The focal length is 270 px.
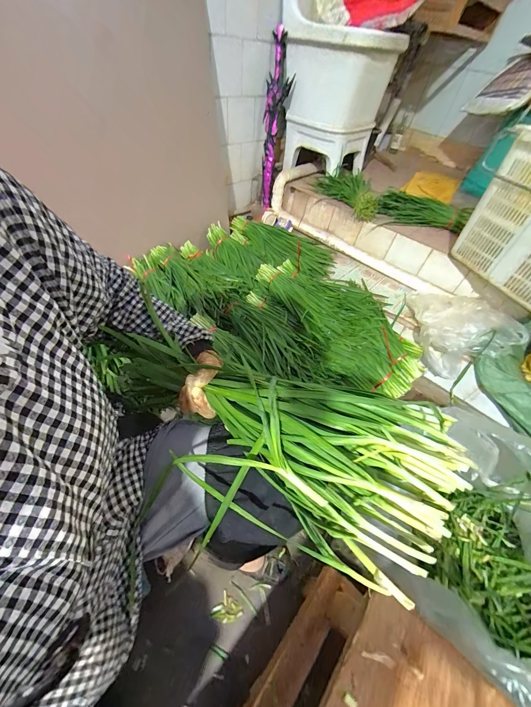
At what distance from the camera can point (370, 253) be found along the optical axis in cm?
120.0

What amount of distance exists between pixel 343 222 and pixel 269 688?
1.397 meters

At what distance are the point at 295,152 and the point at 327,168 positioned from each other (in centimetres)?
24.4

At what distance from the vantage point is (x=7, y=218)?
0.614 feet

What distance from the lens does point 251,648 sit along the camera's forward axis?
54.1 centimetres

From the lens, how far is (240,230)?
128.4 cm

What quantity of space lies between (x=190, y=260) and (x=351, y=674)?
1.154 m

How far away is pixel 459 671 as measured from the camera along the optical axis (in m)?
0.300

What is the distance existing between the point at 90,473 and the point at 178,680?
60.4cm

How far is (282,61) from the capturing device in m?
1.215

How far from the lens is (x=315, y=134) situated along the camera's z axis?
1.257 meters

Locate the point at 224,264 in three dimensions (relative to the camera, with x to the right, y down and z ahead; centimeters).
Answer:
(-17.3, -37.9, 113.5)

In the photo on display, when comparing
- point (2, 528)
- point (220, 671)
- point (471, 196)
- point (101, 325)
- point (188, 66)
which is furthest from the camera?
point (471, 196)

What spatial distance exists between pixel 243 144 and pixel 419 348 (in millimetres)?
1283

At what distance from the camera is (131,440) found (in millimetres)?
370

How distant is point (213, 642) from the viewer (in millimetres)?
542

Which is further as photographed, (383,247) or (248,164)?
(248,164)

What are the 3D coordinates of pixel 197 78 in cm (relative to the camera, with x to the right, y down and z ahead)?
(-26.6, -107.0, 103.6)

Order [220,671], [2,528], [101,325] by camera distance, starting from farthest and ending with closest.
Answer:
1. [220,671]
2. [101,325]
3. [2,528]

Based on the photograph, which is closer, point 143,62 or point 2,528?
point 2,528

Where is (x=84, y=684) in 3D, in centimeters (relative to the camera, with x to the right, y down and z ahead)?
(-18.8, 34.3, 27.6)

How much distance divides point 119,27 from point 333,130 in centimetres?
87.1

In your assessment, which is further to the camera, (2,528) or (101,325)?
(101,325)
